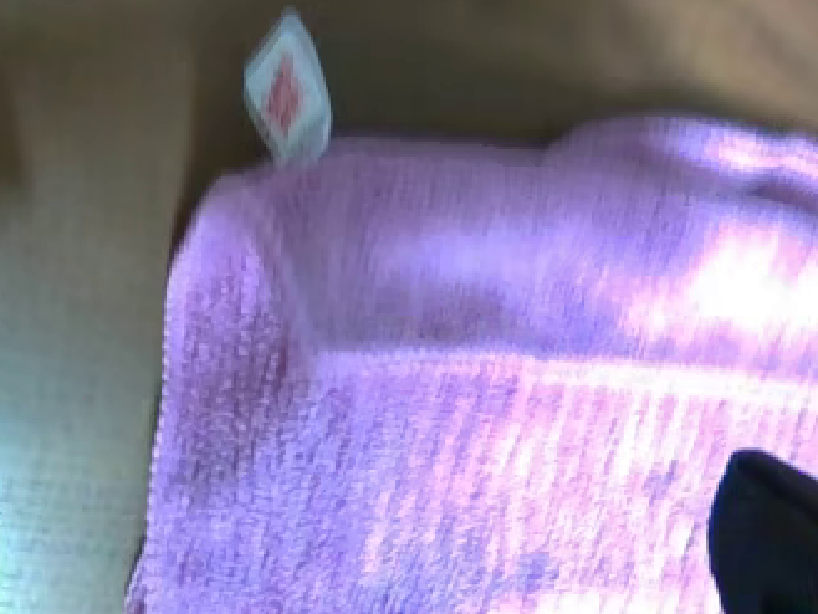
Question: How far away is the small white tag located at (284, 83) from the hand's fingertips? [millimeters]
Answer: approx 80 mm

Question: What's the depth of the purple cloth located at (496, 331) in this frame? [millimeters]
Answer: 159 mm.

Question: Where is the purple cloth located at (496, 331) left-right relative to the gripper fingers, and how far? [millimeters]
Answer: 34 mm right.

